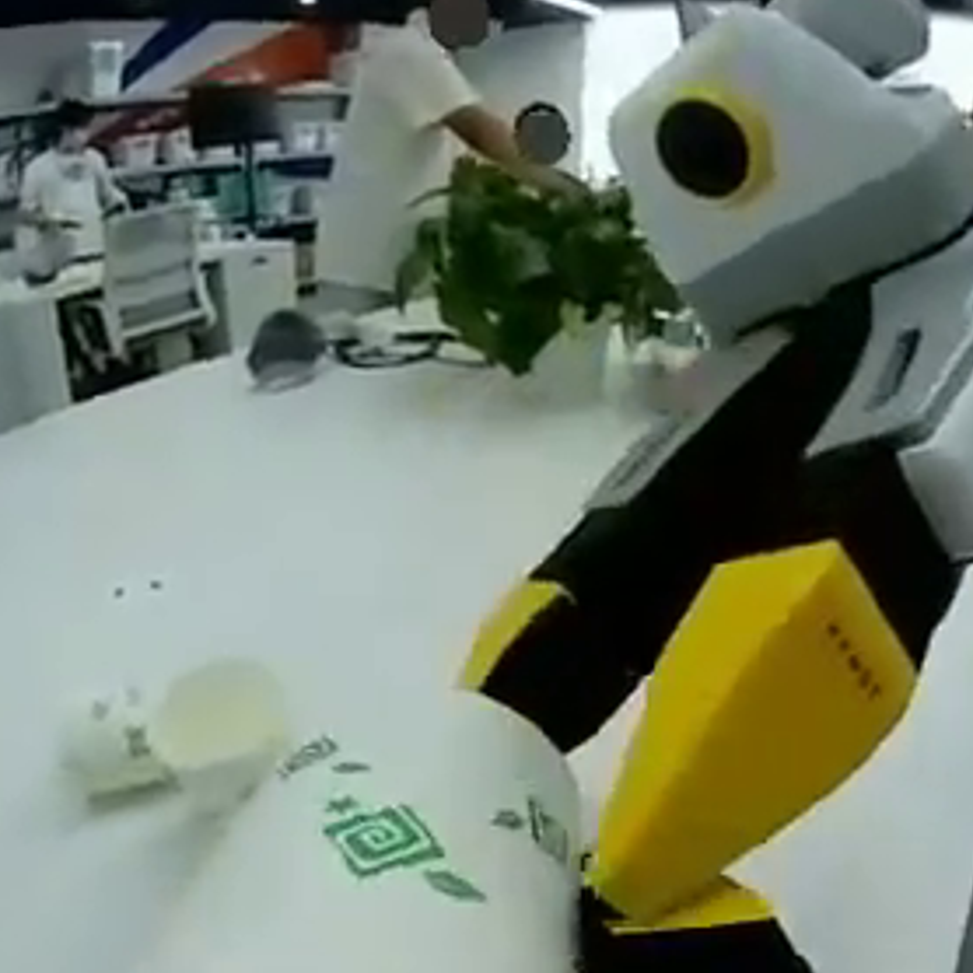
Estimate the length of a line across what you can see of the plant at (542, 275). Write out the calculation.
Actual size ≈ 24.6 cm
Edge pixels: (488, 358), (597, 191)
Size in pixels = √((597 - 488)² + (358 - 191)²) = 199 px
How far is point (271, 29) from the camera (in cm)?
499.7
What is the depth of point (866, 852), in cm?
33.1
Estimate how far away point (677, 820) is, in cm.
8.2
